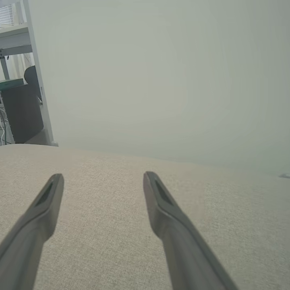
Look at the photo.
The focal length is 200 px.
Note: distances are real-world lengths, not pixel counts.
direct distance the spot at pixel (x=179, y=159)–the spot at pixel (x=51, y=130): 62cm.
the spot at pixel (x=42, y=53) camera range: 80cm.
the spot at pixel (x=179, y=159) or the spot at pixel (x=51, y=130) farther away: The spot at pixel (x=51, y=130).
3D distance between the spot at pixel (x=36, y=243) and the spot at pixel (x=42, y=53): 93cm.
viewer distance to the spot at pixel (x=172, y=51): 68cm.
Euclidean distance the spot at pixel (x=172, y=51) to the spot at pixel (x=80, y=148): 55cm.
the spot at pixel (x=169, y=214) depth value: 8cm.
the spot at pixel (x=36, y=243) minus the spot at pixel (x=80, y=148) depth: -86cm.
